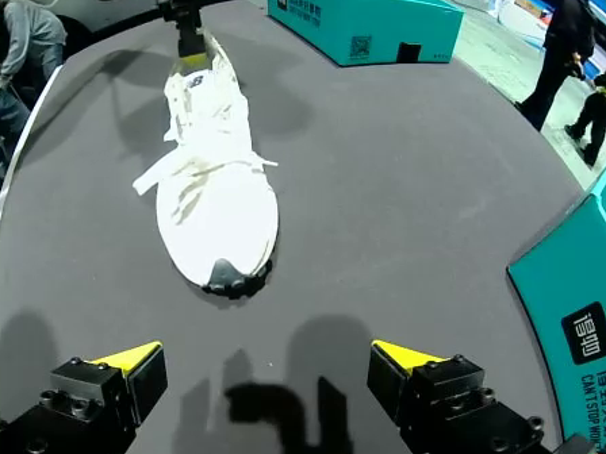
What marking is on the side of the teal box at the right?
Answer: A black square with white characters
Am I right that the spot at pixel [250, 303] is closer to the camera than the spot at pixel [137, 418], or not? Yes or no?
Answer: no
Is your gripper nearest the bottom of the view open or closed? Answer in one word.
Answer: Open
How distant is the spot at pixel [185, 126] from the spot at pixel [137, 418], in centimetres?
Answer: 22.6 cm
Between the spot at pixel [231, 388] and the shoe at [215, 189], how far is it, in centimetres?
Answer: 15.6 cm
In this picture, how far from the camera is the shoe at [215, 189], in centimetres?
Answer: 21.0 cm
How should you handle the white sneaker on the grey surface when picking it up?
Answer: Grip it firmly but gently so you don't crush the soft upper or snag the loose laces.
